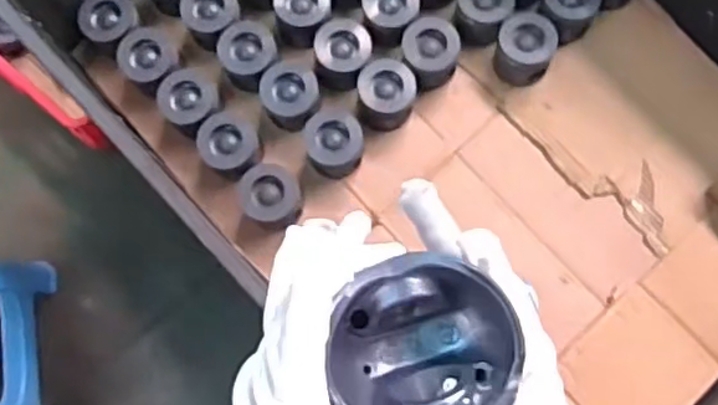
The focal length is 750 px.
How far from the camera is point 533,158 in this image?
1.13m

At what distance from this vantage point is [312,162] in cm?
110.9

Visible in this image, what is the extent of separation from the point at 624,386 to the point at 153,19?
89.8 cm

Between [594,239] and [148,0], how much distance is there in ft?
2.56

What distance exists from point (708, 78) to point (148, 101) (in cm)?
83.4

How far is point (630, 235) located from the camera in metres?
1.10

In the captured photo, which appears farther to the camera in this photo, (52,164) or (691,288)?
(52,164)

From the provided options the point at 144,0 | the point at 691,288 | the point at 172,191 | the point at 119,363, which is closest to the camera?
the point at 172,191

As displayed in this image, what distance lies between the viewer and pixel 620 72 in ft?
3.72

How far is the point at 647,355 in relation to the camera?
105.9cm

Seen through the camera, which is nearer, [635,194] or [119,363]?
[635,194]

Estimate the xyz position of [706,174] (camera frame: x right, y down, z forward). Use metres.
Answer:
(0.510, -0.041, 1.107)

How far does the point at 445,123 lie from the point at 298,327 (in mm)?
863

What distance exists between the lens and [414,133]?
3.756 feet

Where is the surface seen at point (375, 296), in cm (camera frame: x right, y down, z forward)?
(0.7, 4.1, 33.1)

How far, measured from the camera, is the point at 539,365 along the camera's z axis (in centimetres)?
36.5

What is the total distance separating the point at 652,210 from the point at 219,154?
25.12 inches

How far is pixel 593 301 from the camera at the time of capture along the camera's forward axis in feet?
3.56

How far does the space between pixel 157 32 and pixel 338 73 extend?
0.30 meters

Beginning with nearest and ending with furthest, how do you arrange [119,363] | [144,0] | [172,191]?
[172,191]
[144,0]
[119,363]

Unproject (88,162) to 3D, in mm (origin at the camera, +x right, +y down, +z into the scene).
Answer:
(-537, -80, 1500)

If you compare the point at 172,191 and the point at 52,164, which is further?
the point at 52,164

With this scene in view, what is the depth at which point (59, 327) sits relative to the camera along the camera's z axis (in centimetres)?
148.7
